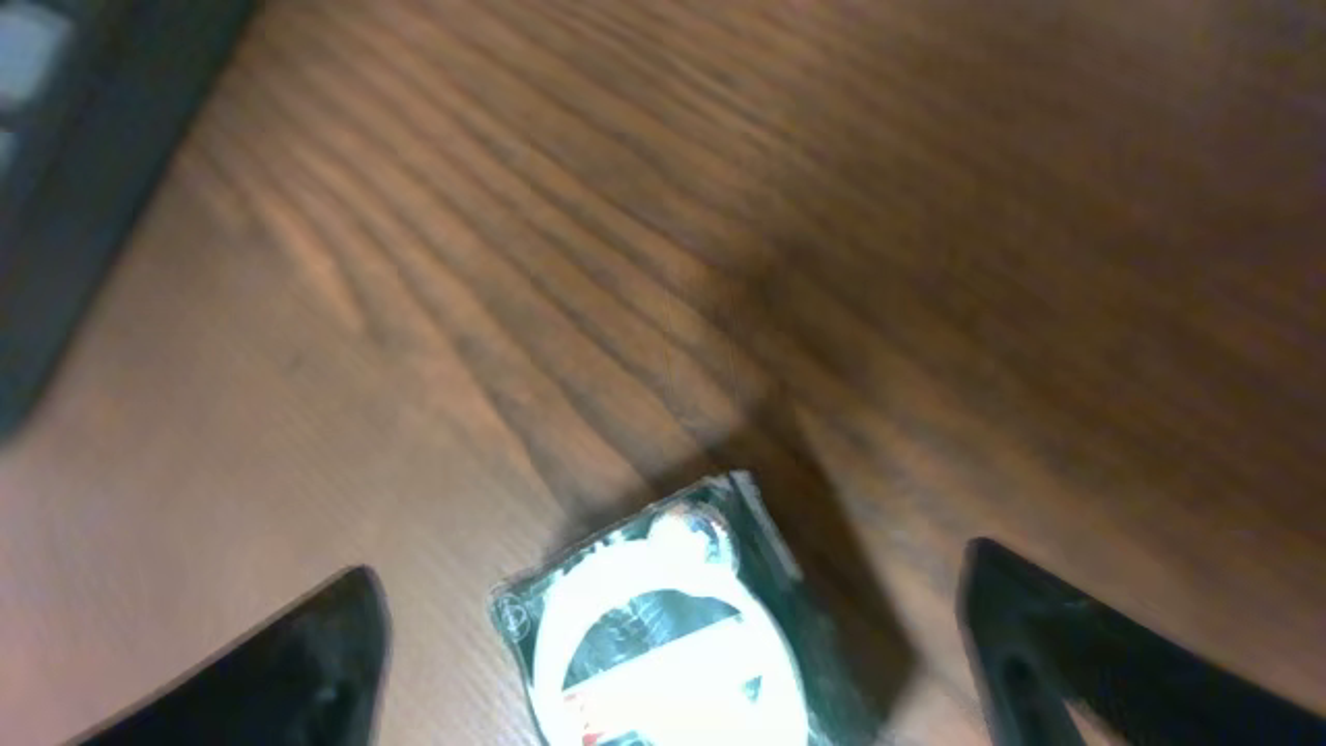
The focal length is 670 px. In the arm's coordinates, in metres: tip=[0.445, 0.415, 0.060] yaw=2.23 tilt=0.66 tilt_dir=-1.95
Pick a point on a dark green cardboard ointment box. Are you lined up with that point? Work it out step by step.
Dark green cardboard ointment box: at (666, 628)
Spot straight below the gripper: (723, 576)
Offset right in the picture ≈ -0.011 m
Offset up in the picture ≈ -0.011 m
Picture right, in the arm's axes = (cos(yaw), sin(yaw)) = (cos(2.23), sin(2.23)) = (-0.612, 0.790)
Picture up, in the arm's axes = (-sin(yaw), cos(yaw)) = (-0.790, -0.612)
Move = offset right × picture right + offset up × picture up = -0.011 × (-0.612, 0.790) + (-0.011) × (-0.790, -0.612) = (0.015, -0.002) m
Goal = tip + move = (0.445, 0.415) + (0.015, -0.002) = (0.460, 0.413) m
Length of the move = √(0.015² + (-0.002)²) = 0.015 m
Lined up (within 0.02 m)? 0.015 < 0.02, so yes
